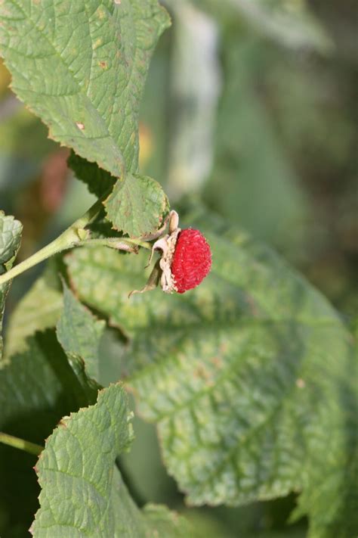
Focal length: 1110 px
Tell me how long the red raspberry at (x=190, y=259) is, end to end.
15 millimetres
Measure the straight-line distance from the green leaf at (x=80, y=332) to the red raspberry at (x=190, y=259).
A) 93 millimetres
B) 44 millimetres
B
